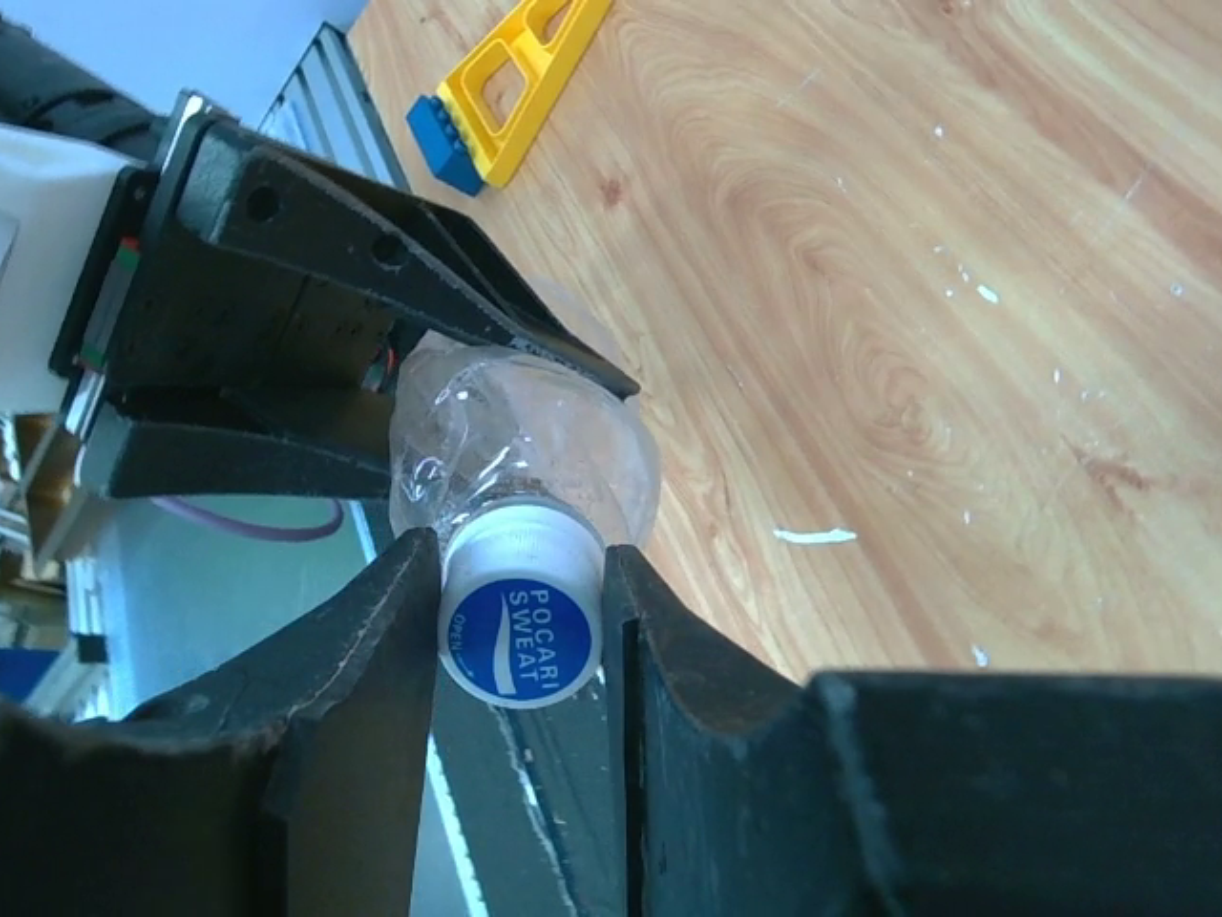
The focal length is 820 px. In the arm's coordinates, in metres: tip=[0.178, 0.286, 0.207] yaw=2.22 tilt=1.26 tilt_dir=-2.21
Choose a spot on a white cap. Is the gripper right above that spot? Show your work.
White cap: at (520, 600)
Where the gripper would land: (522, 552)
Offset right in the picture: about 0.006 m
Offset up in the picture: about -0.010 m
Picture right, in the arm's axes = (cos(yaw), sin(yaw)) = (cos(2.22), sin(2.22)) = (-0.605, 0.797)
Picture up, in the arm's axes = (-sin(yaw), cos(yaw)) = (-0.797, -0.605)
Move = offset right * picture right + offset up * picture up = 0.006 * (-0.605, 0.797) + (-0.010) * (-0.797, -0.605) = (0.004, 0.011) m
Goal = tip + move = (0.178, 0.286) + (0.004, 0.011) = (0.182, 0.297) m
Distance to move = sqrt(0.004^2 + 0.011^2) = 0.012 m
Lined up (within 0.02 m)? 0.012 < 0.02, so yes
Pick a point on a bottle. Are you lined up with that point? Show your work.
Bottle: at (520, 449)
Where the gripper would land: (522, 552)
Offset right in the picture: about -0.010 m
Offset up in the picture: about 0.023 m
Picture right, in the arm's axes = (cos(yaw), sin(yaw)) = (cos(2.22), sin(2.22)) = (-0.605, 0.797)
Picture up, in the arm's axes = (-sin(yaw), cos(yaw)) = (-0.797, -0.605)
Move = offset right * picture right + offset up * picture up = -0.010 * (-0.605, 0.797) + 0.023 * (-0.797, -0.605) = (-0.012, -0.022) m
Goal = tip + move = (0.178, 0.286) + (-0.012, -0.022) = (0.166, 0.264) m
Distance to move = sqrt((-0.012)^2 + (-0.022)^2) = 0.025 m
Lined up (within 0.02 m)? 0.025 >= 0.02, so no
